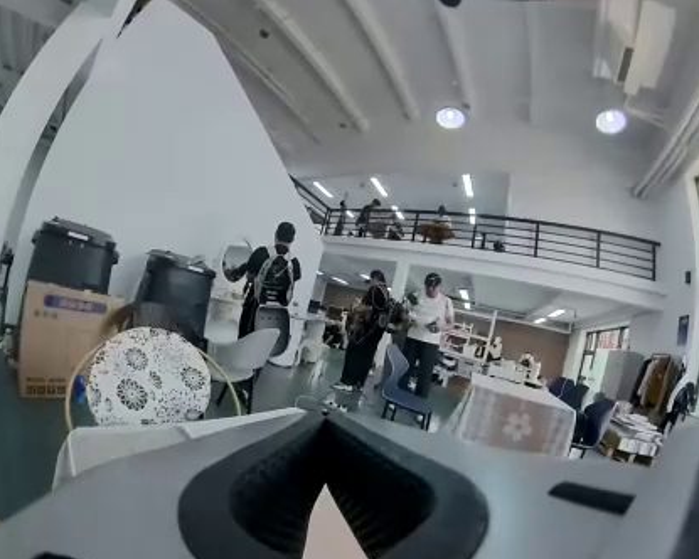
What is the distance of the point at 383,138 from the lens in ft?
19.63

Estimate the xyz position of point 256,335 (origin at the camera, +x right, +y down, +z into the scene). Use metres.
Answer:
(-0.499, 0.306, 1.297)

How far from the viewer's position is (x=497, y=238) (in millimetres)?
5224

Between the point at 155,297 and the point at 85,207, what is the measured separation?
990mm

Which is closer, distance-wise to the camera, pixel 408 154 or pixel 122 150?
pixel 122 150

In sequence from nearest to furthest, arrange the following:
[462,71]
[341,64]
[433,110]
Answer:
[462,71] → [341,64] → [433,110]

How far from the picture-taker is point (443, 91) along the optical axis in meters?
4.79

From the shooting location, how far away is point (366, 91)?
17.065 feet

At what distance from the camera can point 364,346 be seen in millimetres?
3519

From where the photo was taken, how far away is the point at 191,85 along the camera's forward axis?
1955 mm

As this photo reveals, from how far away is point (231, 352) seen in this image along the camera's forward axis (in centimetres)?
123.4

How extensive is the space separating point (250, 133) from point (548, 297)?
6.80m

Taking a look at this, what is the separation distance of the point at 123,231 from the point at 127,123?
96.9cm

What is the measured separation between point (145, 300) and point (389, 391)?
205.2 cm

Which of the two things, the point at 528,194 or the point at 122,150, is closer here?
the point at 122,150

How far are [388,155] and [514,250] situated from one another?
3.61 m

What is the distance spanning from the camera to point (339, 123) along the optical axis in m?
6.20

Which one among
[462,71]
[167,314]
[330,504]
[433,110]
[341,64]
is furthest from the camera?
[433,110]

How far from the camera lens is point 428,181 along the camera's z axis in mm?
6218

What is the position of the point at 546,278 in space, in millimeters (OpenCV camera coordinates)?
(3737, -51, 4289)

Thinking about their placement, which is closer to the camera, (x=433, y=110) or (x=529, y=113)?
(x=529, y=113)

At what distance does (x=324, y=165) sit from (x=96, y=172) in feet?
19.22

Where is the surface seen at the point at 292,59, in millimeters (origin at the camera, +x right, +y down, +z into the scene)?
(-1076, -4702, 4393)
